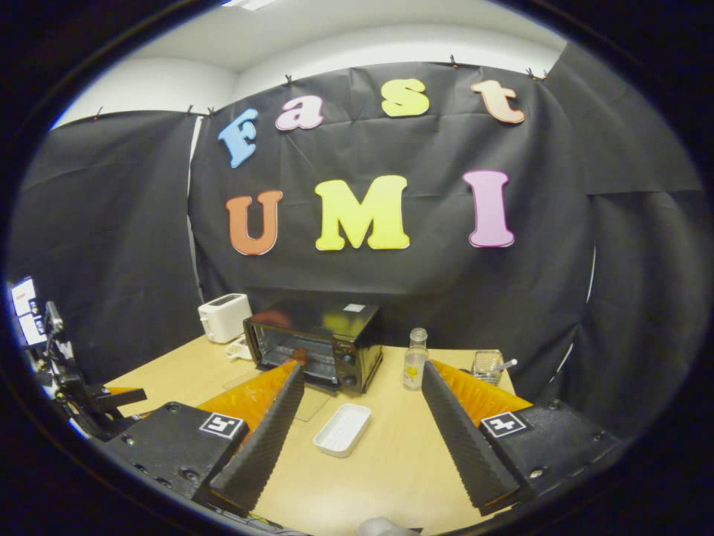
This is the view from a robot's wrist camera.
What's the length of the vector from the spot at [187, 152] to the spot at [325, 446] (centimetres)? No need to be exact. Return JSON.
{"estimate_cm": 149}

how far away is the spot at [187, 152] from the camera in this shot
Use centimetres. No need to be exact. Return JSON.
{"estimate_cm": 88}

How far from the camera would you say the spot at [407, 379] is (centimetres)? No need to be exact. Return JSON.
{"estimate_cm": 52}

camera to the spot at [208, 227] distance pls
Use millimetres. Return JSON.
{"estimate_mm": 1053}

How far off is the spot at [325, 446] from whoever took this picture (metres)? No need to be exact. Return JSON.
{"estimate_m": 0.33}

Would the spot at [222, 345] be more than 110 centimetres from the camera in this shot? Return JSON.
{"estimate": false}

